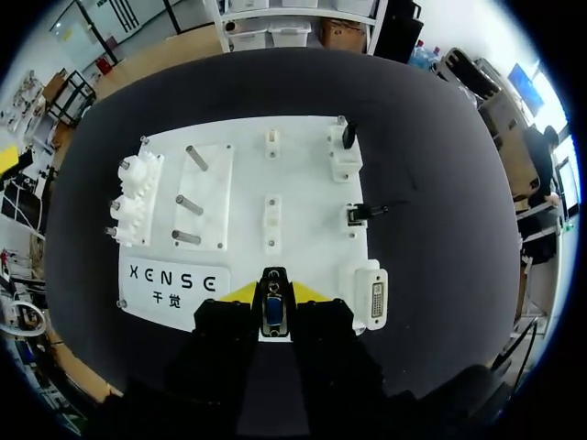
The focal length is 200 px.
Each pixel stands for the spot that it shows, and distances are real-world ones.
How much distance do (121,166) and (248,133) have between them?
0.162 metres

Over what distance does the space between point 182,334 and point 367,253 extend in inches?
8.58

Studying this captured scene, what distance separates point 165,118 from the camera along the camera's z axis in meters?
0.242

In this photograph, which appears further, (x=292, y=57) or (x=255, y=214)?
(x=292, y=57)

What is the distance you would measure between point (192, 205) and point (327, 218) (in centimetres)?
13.1

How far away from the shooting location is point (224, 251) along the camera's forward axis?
184 mm

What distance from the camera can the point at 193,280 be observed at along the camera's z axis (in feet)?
0.574

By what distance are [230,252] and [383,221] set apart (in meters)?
0.165

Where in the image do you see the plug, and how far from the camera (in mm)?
[273, 311], 94 mm

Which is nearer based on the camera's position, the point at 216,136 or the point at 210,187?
the point at 210,187

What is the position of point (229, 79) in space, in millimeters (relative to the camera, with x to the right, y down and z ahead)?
(-88, -225, 258)

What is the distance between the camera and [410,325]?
0.162m

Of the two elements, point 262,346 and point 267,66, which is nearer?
point 262,346

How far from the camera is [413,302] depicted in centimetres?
17.0

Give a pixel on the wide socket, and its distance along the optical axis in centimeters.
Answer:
(371, 295), 11.7 centimeters

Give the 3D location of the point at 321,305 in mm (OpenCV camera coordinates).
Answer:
(18, 42, 81)

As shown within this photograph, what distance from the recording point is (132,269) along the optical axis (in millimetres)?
177

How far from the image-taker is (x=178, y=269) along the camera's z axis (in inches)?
6.99

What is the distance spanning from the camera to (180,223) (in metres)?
0.187
